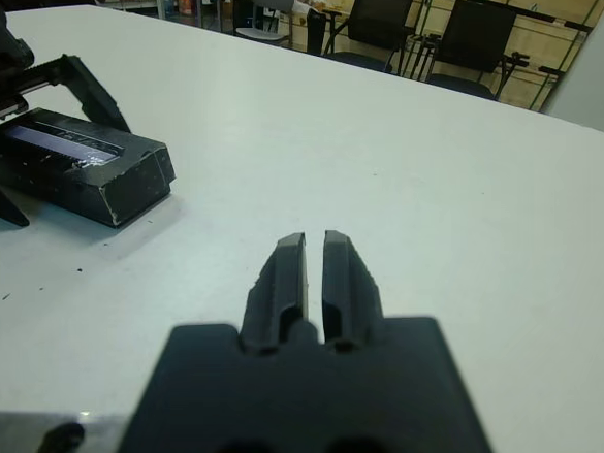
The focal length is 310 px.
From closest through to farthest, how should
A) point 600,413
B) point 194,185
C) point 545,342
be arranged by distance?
point 600,413
point 545,342
point 194,185

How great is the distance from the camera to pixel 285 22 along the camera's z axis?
9.260 ft

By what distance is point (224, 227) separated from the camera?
0.20 m

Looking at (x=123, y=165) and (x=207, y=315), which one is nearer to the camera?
(x=207, y=315)

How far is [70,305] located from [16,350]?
2.6cm

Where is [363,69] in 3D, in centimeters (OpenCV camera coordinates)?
(11.5, -28.8, 58.6)

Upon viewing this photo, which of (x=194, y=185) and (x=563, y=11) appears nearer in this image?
(x=194, y=185)

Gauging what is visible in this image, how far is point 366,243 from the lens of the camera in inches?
8.00

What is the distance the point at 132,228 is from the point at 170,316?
0.07 m

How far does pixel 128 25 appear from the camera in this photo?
63.7 cm

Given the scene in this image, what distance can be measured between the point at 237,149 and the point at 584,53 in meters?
3.08

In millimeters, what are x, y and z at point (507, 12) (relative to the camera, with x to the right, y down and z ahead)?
(1459, -1518, 2203)

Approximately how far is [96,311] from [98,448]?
61mm

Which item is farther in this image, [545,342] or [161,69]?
[161,69]

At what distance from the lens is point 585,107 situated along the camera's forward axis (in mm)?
2223

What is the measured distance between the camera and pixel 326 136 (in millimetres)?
333

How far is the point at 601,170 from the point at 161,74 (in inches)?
22.36

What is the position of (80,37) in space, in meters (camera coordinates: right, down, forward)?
(-0.361, -0.307, 0.525)

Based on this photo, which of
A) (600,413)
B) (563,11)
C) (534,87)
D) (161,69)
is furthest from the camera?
(534,87)

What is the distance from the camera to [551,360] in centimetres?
14.7

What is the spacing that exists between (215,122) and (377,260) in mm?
231

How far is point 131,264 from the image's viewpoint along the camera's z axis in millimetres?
166

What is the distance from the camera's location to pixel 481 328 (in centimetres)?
15.8
